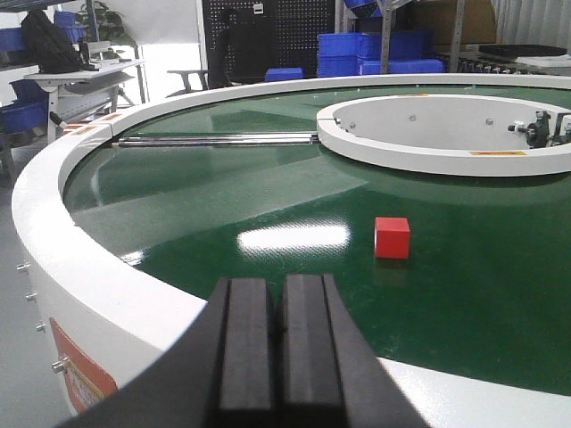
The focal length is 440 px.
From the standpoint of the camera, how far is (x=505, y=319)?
38.8 centimetres

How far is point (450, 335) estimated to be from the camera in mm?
372

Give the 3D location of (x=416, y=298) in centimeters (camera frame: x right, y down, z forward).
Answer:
(13.5, 10.0, 42.4)

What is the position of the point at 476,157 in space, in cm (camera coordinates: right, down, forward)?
(32.8, -6.0, 71.9)

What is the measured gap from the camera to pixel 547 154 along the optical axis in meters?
0.72

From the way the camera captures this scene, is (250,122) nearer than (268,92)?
Yes

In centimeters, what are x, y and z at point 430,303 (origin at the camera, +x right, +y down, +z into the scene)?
(14.6, 10.3, 41.5)

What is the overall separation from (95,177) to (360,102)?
74.4 centimetres

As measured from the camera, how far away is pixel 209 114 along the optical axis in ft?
4.39

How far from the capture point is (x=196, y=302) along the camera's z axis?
361 mm

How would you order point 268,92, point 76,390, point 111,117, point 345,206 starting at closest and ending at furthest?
point 76,390, point 345,206, point 111,117, point 268,92

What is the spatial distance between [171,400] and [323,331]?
34mm

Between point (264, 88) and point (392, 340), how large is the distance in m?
1.42

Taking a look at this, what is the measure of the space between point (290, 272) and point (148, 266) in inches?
6.53

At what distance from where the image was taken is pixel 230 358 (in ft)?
0.28

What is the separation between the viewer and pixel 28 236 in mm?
499

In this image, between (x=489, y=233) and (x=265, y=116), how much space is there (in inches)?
33.23

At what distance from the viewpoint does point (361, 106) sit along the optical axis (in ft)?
4.06

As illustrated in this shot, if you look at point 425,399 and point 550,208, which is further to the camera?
point 550,208

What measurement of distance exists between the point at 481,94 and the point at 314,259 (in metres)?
1.30

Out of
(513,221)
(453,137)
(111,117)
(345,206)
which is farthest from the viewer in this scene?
(453,137)

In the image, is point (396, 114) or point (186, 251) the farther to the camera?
point (396, 114)

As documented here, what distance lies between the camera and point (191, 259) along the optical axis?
51.9 centimetres
